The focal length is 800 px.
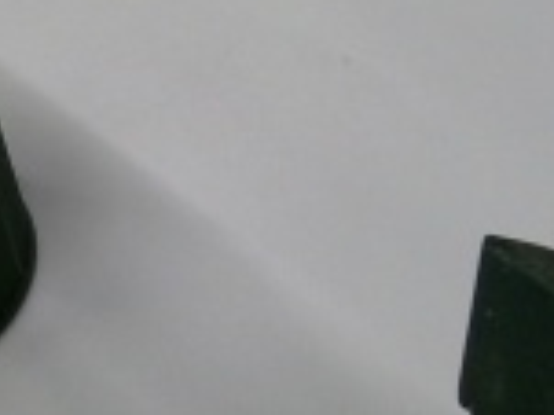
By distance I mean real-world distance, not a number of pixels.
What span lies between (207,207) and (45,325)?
60 millimetres

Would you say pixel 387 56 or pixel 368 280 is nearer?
pixel 368 280

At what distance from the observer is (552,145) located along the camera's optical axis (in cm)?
26.7

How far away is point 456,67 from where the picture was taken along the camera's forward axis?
0.939ft

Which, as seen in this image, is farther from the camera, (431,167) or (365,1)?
(365,1)

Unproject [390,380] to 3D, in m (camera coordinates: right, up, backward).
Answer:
(0.027, -0.044, -0.211)

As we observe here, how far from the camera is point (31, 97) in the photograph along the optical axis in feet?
0.851

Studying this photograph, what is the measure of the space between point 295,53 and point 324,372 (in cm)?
12.2

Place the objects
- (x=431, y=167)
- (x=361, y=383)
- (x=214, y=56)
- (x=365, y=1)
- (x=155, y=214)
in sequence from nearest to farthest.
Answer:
(x=361, y=383) → (x=155, y=214) → (x=431, y=167) → (x=214, y=56) → (x=365, y=1)

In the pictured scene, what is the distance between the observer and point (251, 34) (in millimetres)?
289

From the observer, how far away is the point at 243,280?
0.737 feet

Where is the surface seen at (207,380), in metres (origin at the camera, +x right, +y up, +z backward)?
(-0.018, -0.044, -0.205)

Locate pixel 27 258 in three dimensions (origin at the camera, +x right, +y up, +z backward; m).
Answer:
(-0.070, -0.014, -0.216)

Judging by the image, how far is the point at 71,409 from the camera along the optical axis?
195 mm

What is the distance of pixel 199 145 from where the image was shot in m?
0.255

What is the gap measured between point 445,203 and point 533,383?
6.22 inches

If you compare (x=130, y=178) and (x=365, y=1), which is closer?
(x=130, y=178)

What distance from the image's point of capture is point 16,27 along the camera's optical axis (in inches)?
11.02

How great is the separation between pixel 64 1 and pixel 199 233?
118 millimetres

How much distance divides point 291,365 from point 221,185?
0.063 meters

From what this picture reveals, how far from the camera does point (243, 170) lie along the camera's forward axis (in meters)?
0.250

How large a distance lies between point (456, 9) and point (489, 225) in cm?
9.7

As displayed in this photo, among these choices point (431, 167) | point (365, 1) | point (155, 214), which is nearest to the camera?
point (155, 214)
